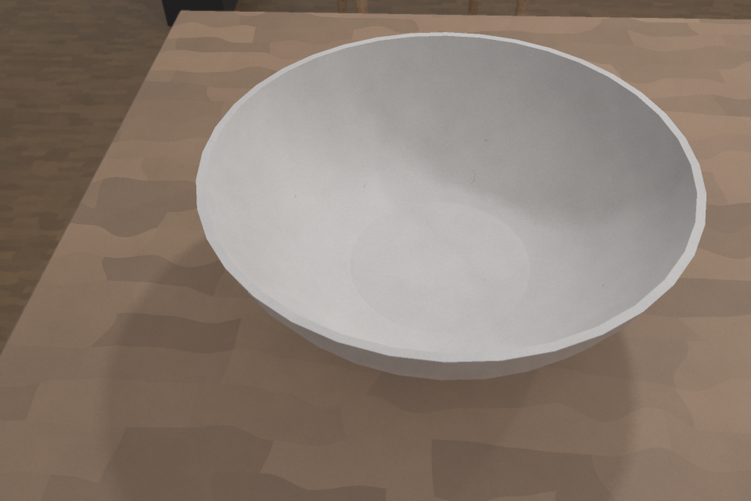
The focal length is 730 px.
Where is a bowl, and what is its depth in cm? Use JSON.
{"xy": [450, 203], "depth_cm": 32.7}
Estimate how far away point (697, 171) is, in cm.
25.5
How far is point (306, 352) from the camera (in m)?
0.28
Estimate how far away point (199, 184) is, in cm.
25.7
